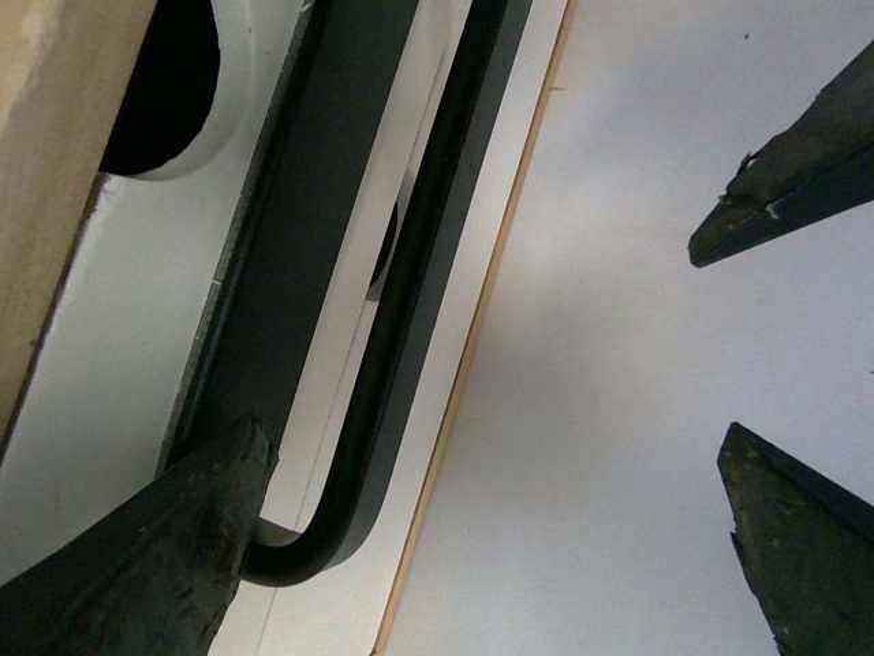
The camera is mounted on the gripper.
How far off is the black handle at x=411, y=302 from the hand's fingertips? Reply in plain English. My estimate: 1.2 inches.
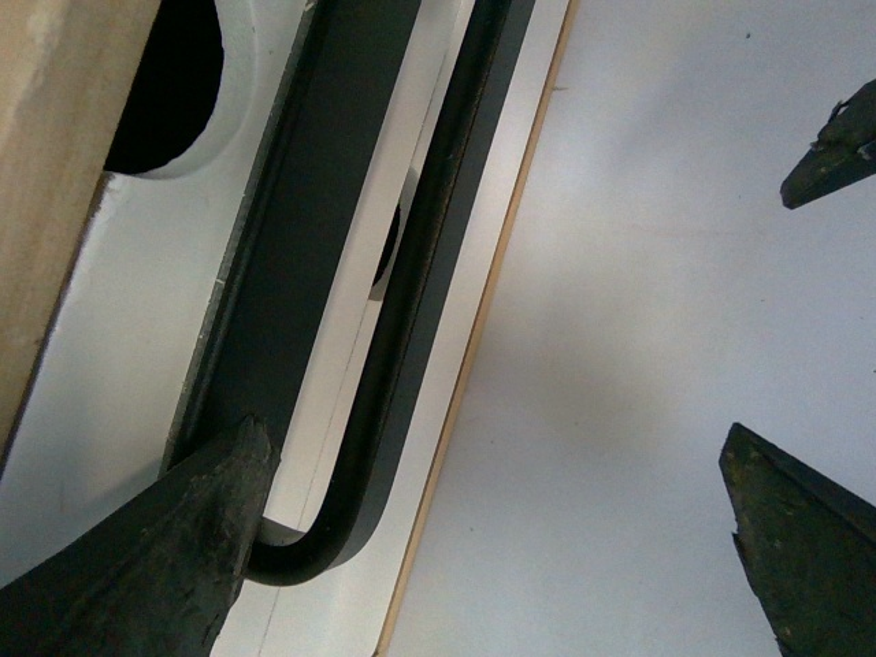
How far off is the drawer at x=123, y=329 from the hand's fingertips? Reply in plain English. My estimate: 2.5 inches.
